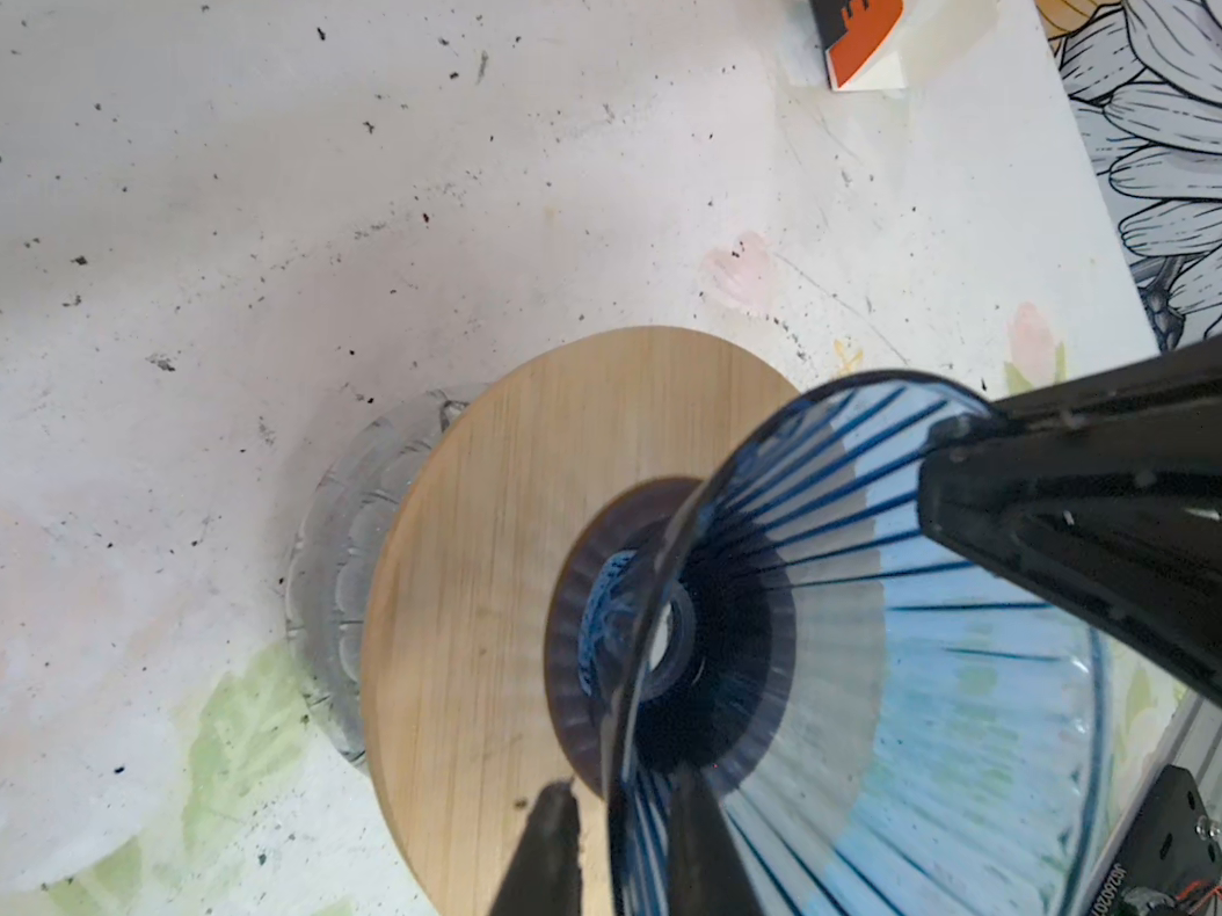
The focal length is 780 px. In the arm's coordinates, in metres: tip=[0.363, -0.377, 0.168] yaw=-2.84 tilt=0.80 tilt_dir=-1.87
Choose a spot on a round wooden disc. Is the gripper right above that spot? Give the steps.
Round wooden disc: pixel (634, 407)
Going straight down, the gripper lands at: (485, 746)
Gap right in the image ~ 0.030 m
Gap up in the image ~ 0.057 m
Image right, in the arm's axes = (cos(yaw), sin(yaw)) = (cos(-2.84), sin(-2.84)) = (-0.955, -0.297)
Image up, in the arm's axes = (-sin(yaw), cos(yaw)) = (0.297, -0.955)
Move = gap right * image right + gap up * image up = 0.030 * (-0.955, -0.297) + 0.057 * (0.297, -0.955) = (-0.012, -0.063) m
Goal = tip + move = (0.363, -0.377) + (-0.012, -0.063) = (0.351, -0.440) m
Distance to move = sqrt((-0.012)**2 + (-0.063)**2) = 0.064 m
Lined up (within 0.02 m)? 0.064 >= 0.02, so no
